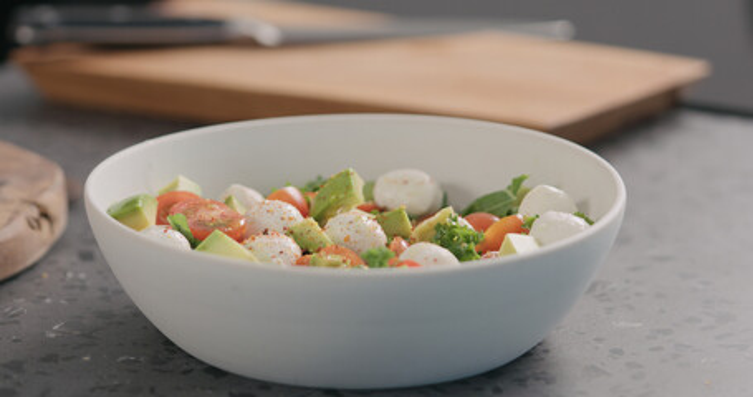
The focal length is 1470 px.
### How long do you think the salad in bowl at (353, 222) is in cm? Format: JSON
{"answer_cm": 20.5}

### Out of the white bowl at (354, 303) and the tomato piece at (211, 219), which has the greater longest dimension? Format: JSON
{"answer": "white bowl"}

### As seen in the photo, which lies farther from the camera: the tomato piece at (211, 219) or the white bowl at (354, 303)? Format: JSON
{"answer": "tomato piece"}

### Give me the longest visible dimension of the white cheese piece at (407, 192). [cm] Format: JSON
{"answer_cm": 3.1}

